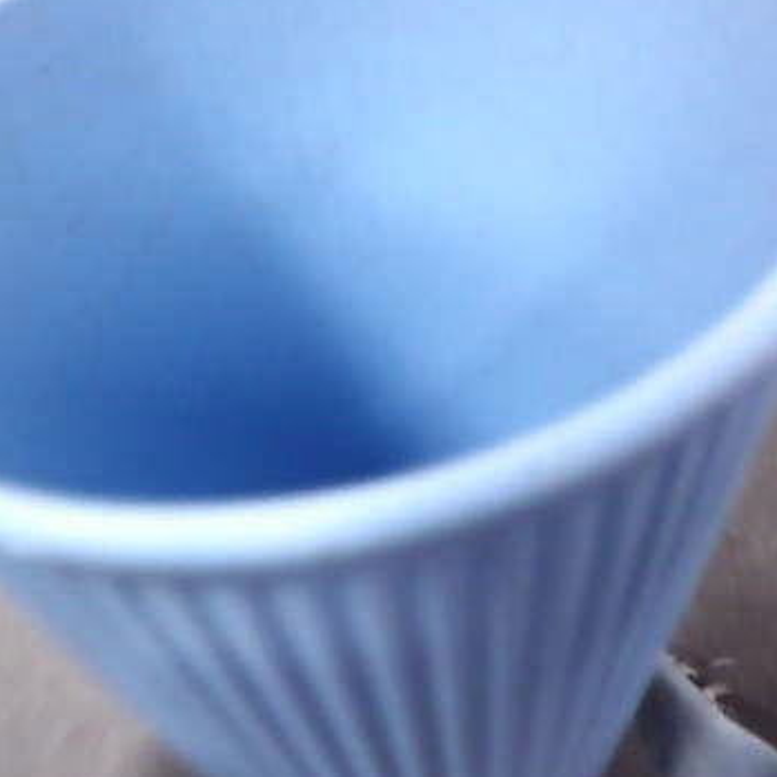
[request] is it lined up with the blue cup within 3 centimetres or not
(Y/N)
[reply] N
